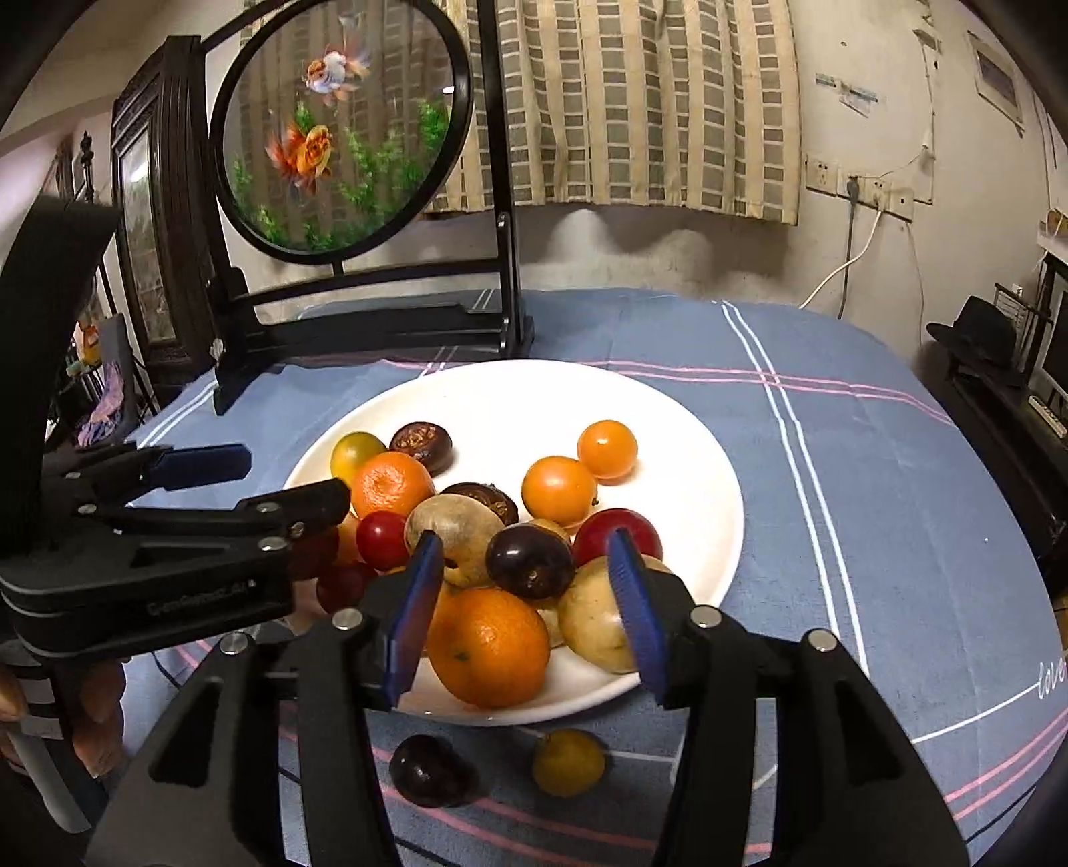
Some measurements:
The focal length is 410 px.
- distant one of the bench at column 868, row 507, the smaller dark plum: The bench
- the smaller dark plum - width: 32 mm
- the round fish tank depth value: 259 mm
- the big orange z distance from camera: 118 mm
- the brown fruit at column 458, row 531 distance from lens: 150 mm
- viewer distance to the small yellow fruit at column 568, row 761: 109 mm
